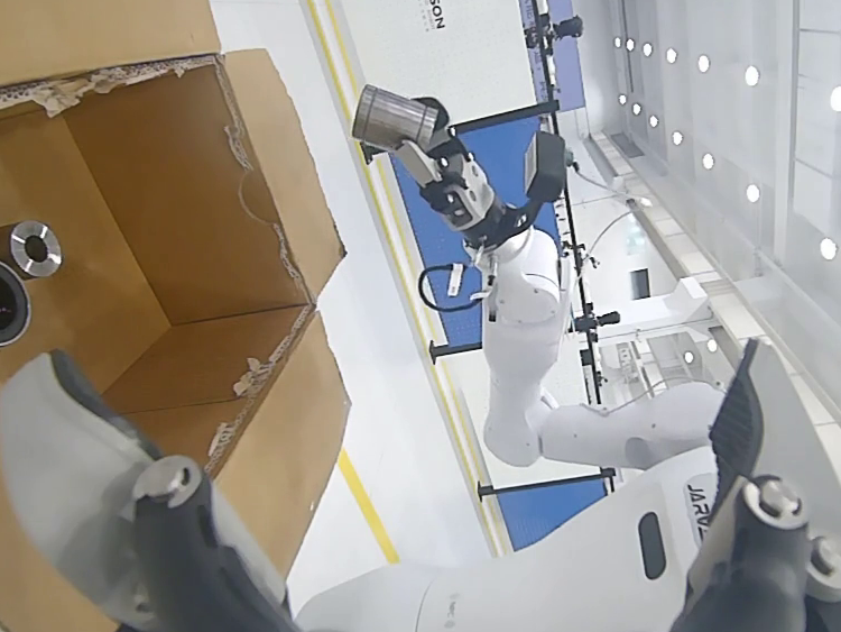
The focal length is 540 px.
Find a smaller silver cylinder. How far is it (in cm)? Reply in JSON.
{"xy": [386, 117], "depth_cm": 49.3}
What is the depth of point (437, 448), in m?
3.81
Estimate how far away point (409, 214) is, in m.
3.33
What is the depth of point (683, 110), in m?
7.73
